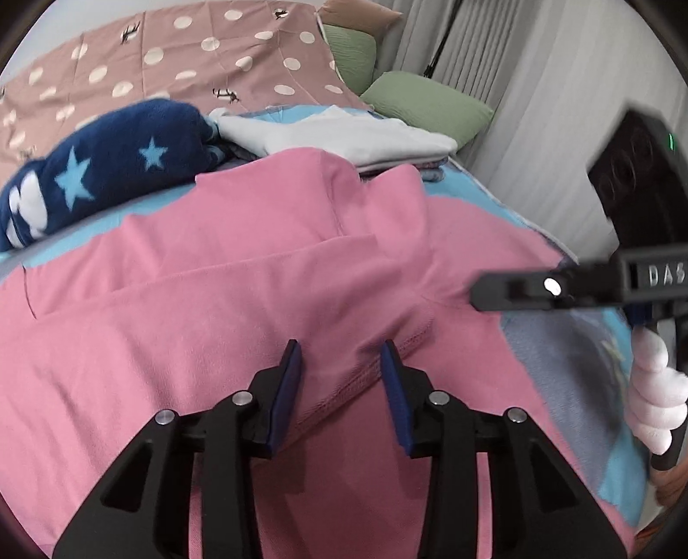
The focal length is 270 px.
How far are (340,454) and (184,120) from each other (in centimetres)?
24.0

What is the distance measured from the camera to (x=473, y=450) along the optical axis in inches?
2.09

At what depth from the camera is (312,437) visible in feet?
0.296

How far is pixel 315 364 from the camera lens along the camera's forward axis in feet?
0.365

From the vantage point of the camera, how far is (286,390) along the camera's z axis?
0.086 m

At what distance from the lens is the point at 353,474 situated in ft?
0.272

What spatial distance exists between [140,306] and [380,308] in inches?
4.93

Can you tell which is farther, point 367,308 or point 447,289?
point 447,289

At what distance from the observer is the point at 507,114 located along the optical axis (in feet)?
2.624

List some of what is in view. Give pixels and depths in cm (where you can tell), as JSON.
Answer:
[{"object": "light blue blanket", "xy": [622, 437]}, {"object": "dotted brown bedcover", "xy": [204, 55]}, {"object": "pink garment", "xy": [240, 276], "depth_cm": 13.3}, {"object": "curtain", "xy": [523, 64]}]

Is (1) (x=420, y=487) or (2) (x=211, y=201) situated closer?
(1) (x=420, y=487)

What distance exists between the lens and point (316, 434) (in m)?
0.091

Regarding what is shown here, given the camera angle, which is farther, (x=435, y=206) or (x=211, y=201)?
(x=435, y=206)

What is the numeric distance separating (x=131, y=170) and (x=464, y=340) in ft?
0.878

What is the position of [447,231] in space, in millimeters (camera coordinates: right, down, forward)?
(87, -40, 212)

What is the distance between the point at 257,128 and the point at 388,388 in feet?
0.773

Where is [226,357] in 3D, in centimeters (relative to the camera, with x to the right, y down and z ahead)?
(-5.0, 3.4, 10.3)

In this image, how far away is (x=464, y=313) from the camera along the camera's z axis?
14.6 cm
